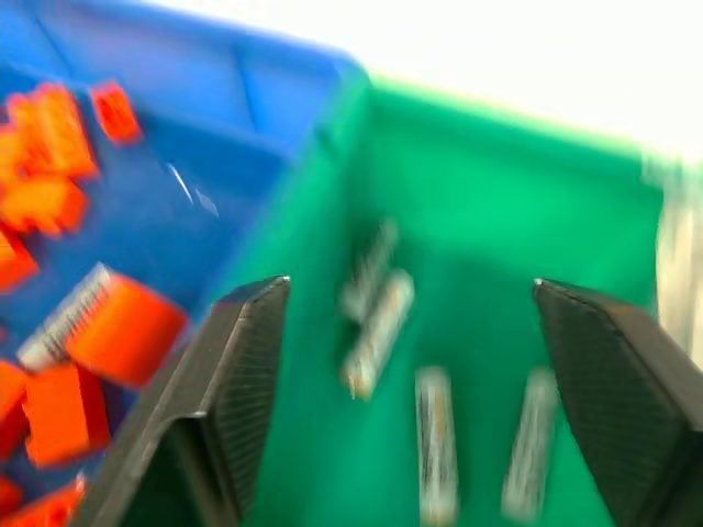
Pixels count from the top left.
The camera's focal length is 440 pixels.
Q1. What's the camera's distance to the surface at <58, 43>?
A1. 22.9 centimetres

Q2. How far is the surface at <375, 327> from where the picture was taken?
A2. 19.5 centimetres

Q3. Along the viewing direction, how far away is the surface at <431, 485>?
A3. 16.9 centimetres

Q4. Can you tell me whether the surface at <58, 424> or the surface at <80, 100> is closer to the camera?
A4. The surface at <58, 424>

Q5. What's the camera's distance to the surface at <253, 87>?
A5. 21.0 centimetres

